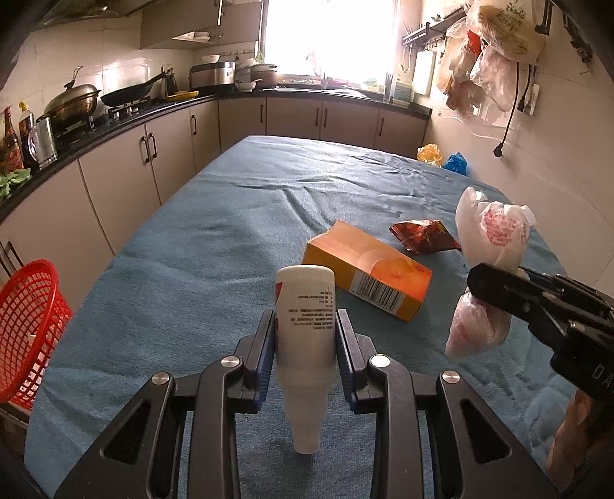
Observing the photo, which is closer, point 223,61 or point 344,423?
point 344,423

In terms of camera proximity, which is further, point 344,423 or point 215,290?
point 215,290

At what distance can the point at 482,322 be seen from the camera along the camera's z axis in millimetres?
93

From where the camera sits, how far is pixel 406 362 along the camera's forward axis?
14.3 cm

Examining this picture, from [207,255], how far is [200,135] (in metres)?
1.388

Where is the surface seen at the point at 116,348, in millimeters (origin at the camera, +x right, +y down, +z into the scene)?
(-137, 68, 120)

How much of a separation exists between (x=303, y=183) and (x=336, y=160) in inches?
5.29

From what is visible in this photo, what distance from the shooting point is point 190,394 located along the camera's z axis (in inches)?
2.49

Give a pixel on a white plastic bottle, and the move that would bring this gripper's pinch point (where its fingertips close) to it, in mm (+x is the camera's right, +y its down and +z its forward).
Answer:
(305, 326), offset (0, -3, -29)

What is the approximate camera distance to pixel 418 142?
133.3 centimetres

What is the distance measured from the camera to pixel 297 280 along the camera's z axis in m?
0.110

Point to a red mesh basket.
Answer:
(27,326)

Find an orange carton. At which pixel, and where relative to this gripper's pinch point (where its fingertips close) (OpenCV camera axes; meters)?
(368, 278), offset (0.048, -0.017, 0.041)

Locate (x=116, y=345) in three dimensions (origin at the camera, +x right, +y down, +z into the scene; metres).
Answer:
(-0.139, 0.066, 0.122)

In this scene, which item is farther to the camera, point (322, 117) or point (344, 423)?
point (322, 117)

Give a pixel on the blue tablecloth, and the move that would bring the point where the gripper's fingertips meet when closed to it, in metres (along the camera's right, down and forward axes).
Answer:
(230, 238), offset (-0.074, -0.051, 0.095)

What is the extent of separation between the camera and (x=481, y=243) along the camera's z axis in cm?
9.9

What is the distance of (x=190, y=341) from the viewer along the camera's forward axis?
140mm

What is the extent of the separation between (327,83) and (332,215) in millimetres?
1811

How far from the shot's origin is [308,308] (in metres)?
0.104

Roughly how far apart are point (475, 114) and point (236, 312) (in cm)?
117.9
